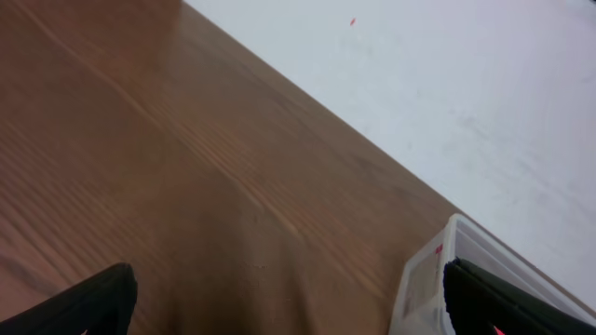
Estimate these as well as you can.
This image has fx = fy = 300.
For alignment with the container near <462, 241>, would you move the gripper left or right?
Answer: right
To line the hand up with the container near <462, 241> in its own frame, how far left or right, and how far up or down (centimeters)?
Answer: right by 19.6 cm / down by 16.6 cm
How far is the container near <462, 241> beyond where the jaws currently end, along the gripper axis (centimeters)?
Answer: 21.6 cm
